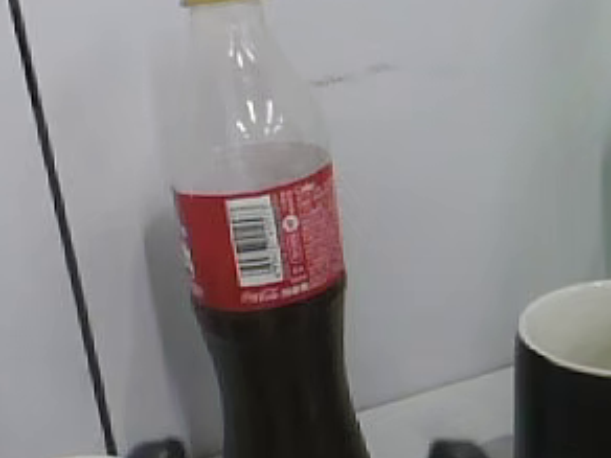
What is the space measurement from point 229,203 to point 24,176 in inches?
4.85

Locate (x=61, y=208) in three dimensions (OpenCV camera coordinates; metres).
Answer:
(-0.108, -0.009, 0.454)

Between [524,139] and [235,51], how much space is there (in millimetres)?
204

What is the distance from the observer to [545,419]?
1.229 feet

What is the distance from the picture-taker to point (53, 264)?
0.458m

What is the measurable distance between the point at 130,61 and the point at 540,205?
225 millimetres

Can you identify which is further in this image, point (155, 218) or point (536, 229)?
point (536, 229)

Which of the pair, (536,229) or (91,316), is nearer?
(91,316)

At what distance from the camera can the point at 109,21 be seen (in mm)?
440

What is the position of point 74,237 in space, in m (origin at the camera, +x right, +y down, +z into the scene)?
(-0.104, 0.004, 0.458)

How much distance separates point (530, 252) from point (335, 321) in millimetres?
178

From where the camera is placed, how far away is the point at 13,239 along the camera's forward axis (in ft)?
1.475

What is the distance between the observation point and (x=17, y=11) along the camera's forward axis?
0.428 m

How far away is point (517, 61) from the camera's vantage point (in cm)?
51.1

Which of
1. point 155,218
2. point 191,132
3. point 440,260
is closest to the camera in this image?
point 191,132

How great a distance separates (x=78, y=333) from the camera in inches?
18.50

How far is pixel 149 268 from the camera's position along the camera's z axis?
18.60 inches

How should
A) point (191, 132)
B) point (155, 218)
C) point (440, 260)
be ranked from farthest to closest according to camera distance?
point (440, 260) > point (155, 218) > point (191, 132)

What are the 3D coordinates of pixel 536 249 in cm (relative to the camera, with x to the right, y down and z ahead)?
(12.1, 1.1, 54.1)

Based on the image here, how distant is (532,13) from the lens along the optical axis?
0.507 meters

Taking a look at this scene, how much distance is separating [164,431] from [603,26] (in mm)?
297

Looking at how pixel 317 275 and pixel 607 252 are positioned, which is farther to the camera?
pixel 607 252

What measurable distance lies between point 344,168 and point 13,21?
16.4cm
